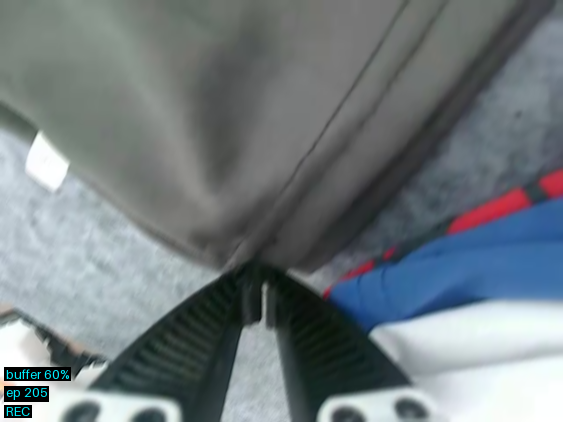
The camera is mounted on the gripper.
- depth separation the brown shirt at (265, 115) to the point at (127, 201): 2.3 centimeters
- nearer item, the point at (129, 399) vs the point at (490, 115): the point at (129, 399)
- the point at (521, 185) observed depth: 10.4 centimeters
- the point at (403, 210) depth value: 11.8 centimeters
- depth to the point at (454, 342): 9.3 centimeters
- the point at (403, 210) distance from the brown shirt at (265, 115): 4.9 centimeters
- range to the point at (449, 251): 10.2 centimeters
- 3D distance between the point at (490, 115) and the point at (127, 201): 11.2 centimeters
